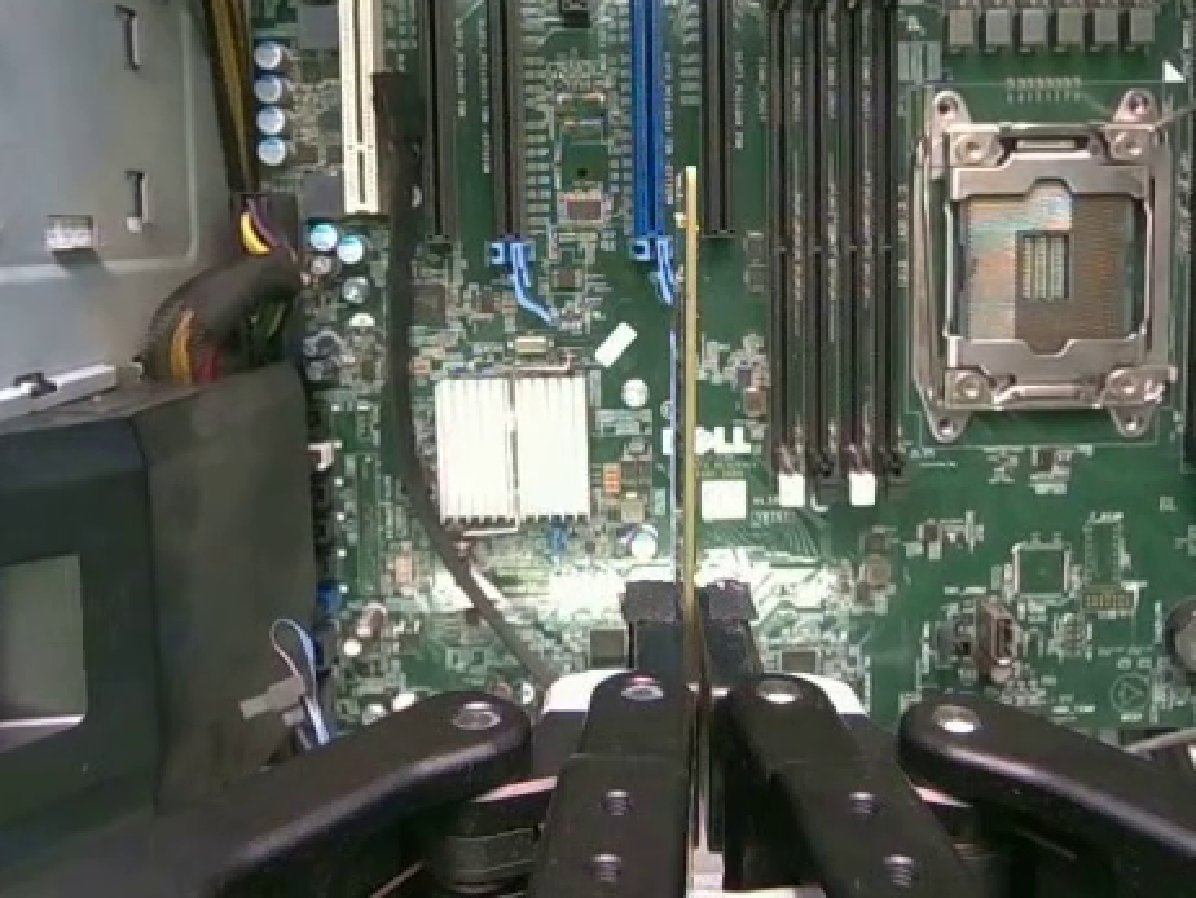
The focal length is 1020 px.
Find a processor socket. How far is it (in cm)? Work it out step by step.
Location: (1044, 221)
Opposite edges: (1043, 125), (1043, 410)
Apparent size = 410 - 125 = 285 px
True size ≈ 8.3 cm
Depth = focal length × true size / apparent size = 1020 × 8.3 / 285 = 29.7 cm
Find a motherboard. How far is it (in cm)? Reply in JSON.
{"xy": [855, 291], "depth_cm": 30.0}
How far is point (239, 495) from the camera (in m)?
0.234
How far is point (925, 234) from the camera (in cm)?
29.4
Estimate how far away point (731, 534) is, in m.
0.309
